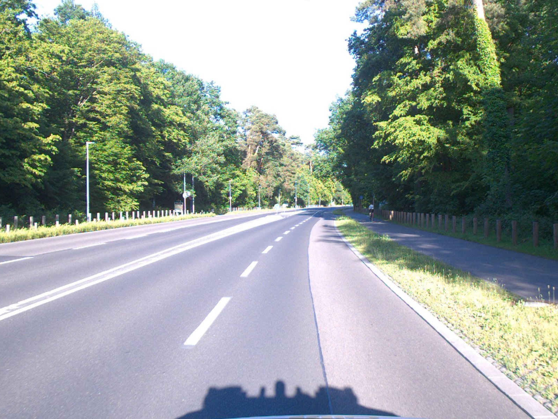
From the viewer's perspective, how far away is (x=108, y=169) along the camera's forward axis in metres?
49.4

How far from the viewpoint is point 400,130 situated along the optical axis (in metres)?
35.8

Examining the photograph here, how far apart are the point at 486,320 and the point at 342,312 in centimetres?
195

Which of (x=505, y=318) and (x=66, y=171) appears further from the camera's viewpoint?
(x=66, y=171)

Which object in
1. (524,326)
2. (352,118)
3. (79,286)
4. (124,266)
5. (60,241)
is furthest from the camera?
(352,118)

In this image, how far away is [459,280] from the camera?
10809mm

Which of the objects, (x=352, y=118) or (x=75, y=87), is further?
(x=352, y=118)

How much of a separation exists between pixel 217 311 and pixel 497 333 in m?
3.67

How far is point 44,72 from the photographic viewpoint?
3926 cm

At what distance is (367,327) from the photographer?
6.94 meters

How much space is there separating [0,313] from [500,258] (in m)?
12.1

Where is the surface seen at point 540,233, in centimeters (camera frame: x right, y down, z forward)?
(817, 71, 1724)

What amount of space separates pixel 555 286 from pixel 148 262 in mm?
9379

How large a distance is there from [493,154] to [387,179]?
2670 centimetres

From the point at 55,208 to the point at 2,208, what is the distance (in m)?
8.77

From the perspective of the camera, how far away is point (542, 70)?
18476 millimetres

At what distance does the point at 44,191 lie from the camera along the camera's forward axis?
38.5 m

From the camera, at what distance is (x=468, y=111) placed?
116 feet

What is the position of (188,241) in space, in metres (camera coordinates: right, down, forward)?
(-3.53, 1.19, 22.18)

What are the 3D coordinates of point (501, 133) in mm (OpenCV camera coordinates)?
(10999, -3557, 27368)

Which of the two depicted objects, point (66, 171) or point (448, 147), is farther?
point (66, 171)

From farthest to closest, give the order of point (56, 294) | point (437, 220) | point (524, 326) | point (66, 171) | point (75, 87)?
1. point (75, 87)
2. point (66, 171)
3. point (437, 220)
4. point (56, 294)
5. point (524, 326)

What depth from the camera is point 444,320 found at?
24.4 feet
